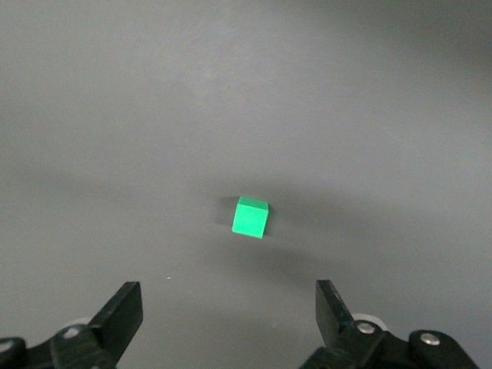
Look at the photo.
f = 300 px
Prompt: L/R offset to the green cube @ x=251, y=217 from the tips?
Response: right by 1.4 centimeters

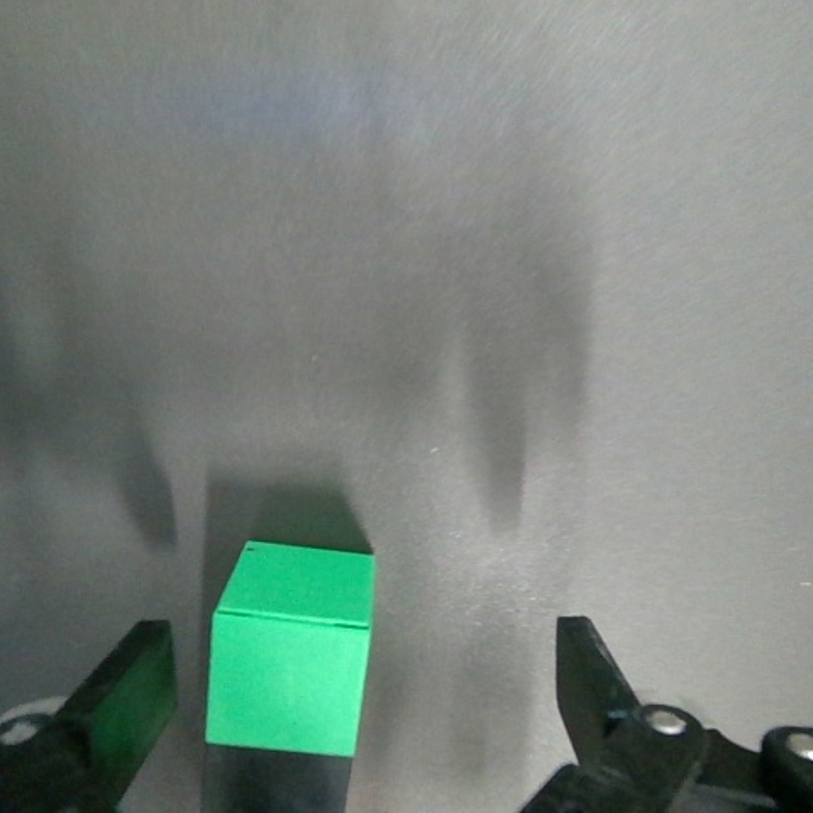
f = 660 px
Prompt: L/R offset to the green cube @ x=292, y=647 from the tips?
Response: left by 1.5 centimeters

